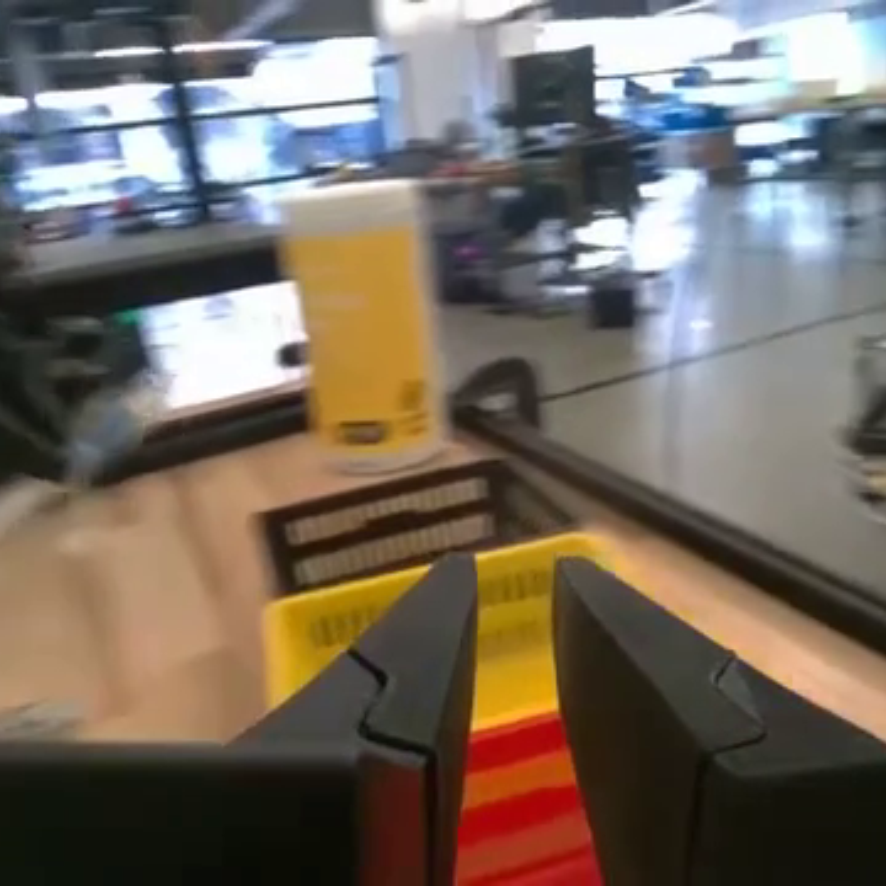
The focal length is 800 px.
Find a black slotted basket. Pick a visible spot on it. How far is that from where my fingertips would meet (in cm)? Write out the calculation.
Where the fingertips would meet: at (530, 583), depth ≈ 10.9 cm
Black slotted basket: at (363, 532), depth ≈ 47.2 cm
Ahead = object depth − fingertip depth = 47.2 − 10.9 = 36.3 cm
Right of the fingertips ≈ -6.4 cm
Down from the fingertips ≈ 3.2 cm
Total distance = √(ahead² + right² + down²) = √(36.3² + (-6.4)² + 3.2²) = 37.0 cm
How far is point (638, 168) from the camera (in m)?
4.259
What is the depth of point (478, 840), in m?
0.262
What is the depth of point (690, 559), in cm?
45.4
